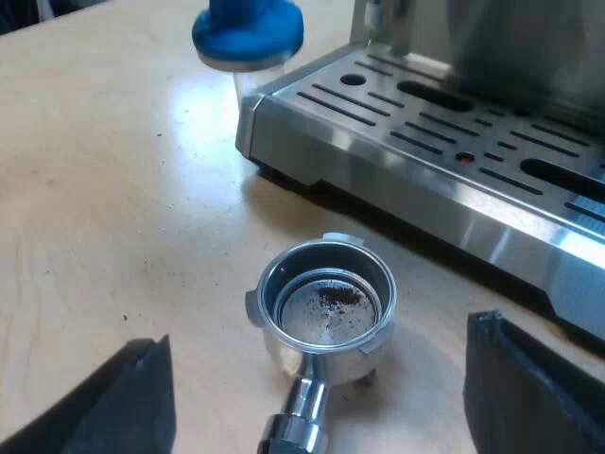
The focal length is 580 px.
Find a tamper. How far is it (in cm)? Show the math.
Pixel: (248, 33)
Edges: (192, 36), (302, 36)
Size in the image = 302 - 192 = 110 px
True size ~ 5.0 cm
Distance from the camera = focal length * true size / size in the image = 580 * 5.0 / 110 = 26.4 cm
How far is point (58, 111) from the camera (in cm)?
50.1
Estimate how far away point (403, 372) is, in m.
0.293
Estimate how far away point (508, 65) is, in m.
0.392
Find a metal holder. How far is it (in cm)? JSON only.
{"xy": [326, 307], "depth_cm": 26.4}
